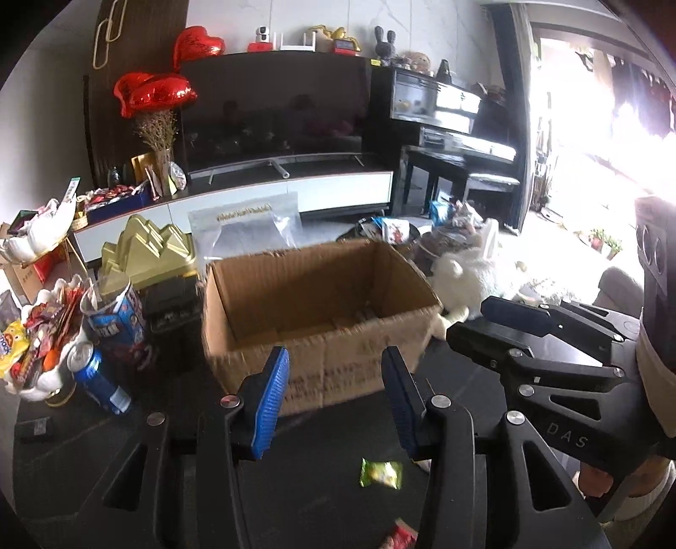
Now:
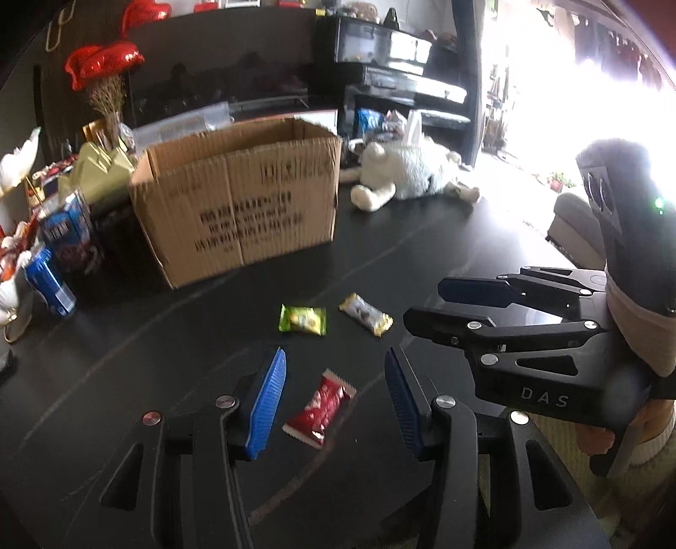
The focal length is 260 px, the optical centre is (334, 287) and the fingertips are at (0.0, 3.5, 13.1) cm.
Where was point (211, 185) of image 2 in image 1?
[305, 360]
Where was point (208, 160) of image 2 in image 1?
[305, 341]
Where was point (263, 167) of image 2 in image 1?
[362, 342]
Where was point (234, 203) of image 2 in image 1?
[325, 371]
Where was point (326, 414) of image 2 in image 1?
out of view
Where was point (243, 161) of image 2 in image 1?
[342, 341]
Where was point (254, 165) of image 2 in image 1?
[352, 343]
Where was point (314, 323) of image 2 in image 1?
[391, 478]
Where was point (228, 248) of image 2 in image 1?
[310, 398]
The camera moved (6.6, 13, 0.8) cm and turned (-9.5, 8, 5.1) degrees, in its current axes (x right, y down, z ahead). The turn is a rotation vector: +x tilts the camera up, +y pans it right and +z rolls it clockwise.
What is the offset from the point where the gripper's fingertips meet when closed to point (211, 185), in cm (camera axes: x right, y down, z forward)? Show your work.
In image 1: (305, 360)
Lens distortion: too large to triangulate
Estimated depth: about 21.8 cm
Right of the camera: about -12.0 cm
Down from the camera: about -9.9 cm
From the fingertips = (right, down, depth) - fingertips = (-12.0, -9.9, 21.8) - (0.0, 3.5, 13.1) = (-12.0, -13.4, 8.7) cm
Between the fingers? no
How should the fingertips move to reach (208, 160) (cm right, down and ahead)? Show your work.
In image 1: (305, 341)
Lens distortion: too large to triangulate
Estimated depth: about 20.0 cm
Right of the camera: about -11.7 cm
Down from the camera: about -11.7 cm
From the fingertips = (right, down, depth) - fingertips = (-11.7, -11.7, 20.0) - (0.0, 3.5, 13.1) = (-11.7, -15.2, 6.9) cm
Between the fingers? no
